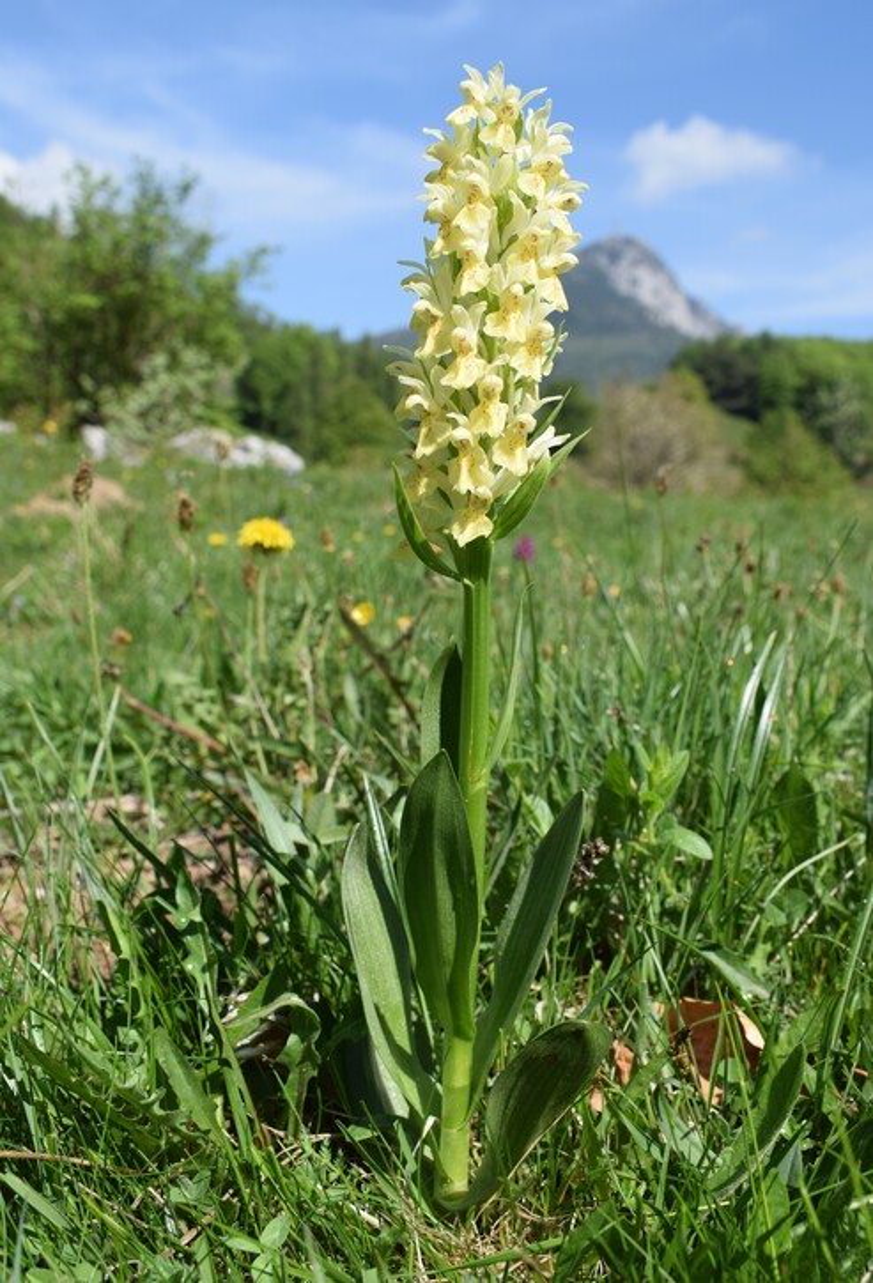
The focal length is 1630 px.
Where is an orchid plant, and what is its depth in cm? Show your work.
Location: (457, 535)
Opposite edges: (457, 1198), (493, 75)
Apparent size = sqrt((493 - 457)^2 + (1198 - 75)^2) = 1124 px
Real size ≈ 24.2 cm
Distance from the camera = focal length * real size / apparent size = 1630 * 24.2 / 1124 = 35.1 cm
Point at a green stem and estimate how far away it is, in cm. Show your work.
Location: (475, 822)
Opposite edges: (454, 1198), (480, 540)
Apparent size = sqrt((480 - 454)^2 + (1198 - 540)^2) = 659 px
Real size ≈ 14.4 cm
Distance from the camera = focal length * real size / apparent size = 1630 * 14.4 / 659 = 35.6 cm
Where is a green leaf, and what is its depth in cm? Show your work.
Location: (528, 931)
Opposite edges: (471, 1101), (578, 793)
Apparent size = sqrt((578 - 471)^2 + (1101 - 793)^2) = 326 px
Real size ≈ 7.1 cm
Distance from the camera = focal length * real size / apparent size = 1630 * 7.1 / 326 = 35.5 cm
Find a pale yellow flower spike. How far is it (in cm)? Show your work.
Location: (487, 305)
Opposite edges: (459, 542), (502, 68)
Apparent size = sqrt((502 - 459)^2 + (542 - 68)^2) = 476 px
Real size ≈ 10.0 cm
Distance from the camera = focal length * real size / apparent size = 1630 * 10.0 / 476 = 34.2 cm
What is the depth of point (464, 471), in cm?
34.3
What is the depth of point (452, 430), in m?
0.343
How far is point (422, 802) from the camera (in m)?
0.347
